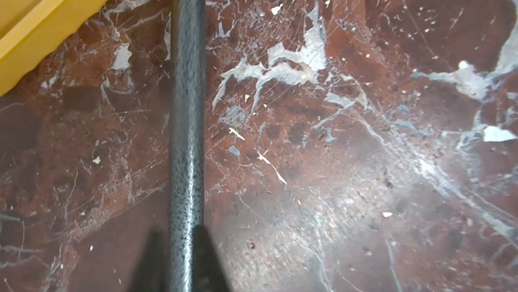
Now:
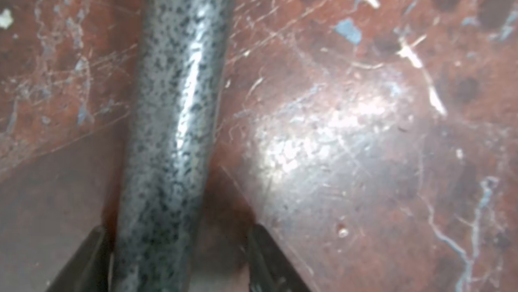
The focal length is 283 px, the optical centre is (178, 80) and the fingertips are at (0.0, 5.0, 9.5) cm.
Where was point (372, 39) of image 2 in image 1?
[245, 153]
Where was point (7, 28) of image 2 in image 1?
[98, 164]
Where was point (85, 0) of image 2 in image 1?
[127, 149]
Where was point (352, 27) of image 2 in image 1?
[235, 149]
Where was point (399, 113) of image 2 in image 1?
[265, 184]
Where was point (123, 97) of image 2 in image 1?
[145, 188]
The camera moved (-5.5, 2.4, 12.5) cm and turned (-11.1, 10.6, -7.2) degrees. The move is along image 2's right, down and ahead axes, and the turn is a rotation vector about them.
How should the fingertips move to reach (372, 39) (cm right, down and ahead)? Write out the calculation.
Same point in image 1: (245, 153)
Lens distortion: small
Without the rotation = (245, 153) rotated by (11.1, -10.6, 7.2) degrees = (184, 100)
Parallax in x = 184 - 372 = -188 px
Pixels from centre = 184 - 178 = 6 px
Depth = (focal length * move right - pixels from centre * move ahead) / parallax = (283 * (-5.5) - 6 * 12.5) / (-188) = (-1556.5 - 75) / (-188) = -1631.5 / (-188) = 8.7 cm
Right of the camera = (x - centre x) * depth / focal length = (372 - 178) * 8.7 / 283 = 6.0 cm
Down from the camera = (y - centre y) * depth / focal length = (39 - 80) * 8.7 / 283 = -1.3 cm
From the fingertips = (right, down, depth) - fingertips = (6.0, -1.3, 8.7) - (0.0, 5.0, 9.5) = (6.0, -6.3, -0.8) cm
Between the fingers? no
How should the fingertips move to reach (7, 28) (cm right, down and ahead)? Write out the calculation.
Same point in image 1: (98, 164)
Lens distortion: small, but non-square pixels can throw off triangulation
Depth by eye: about 8.9 cm
Right of the camera = (x - centre x) * depth / focal length = (7 - 178) * 8.9 / 283 = -5.4 cm
Down from the camera = (y - centre y) * depth / focal length = (28 - 80) * 8.9 / 283 = -1.6 cm
From the fingertips = (right, down, depth) - fingertips = (-5.4, -1.6, 8.9) - (0.0, 5.0, 9.5) = (-5.4, -6.6, -0.6) cm
Between the fingers? no
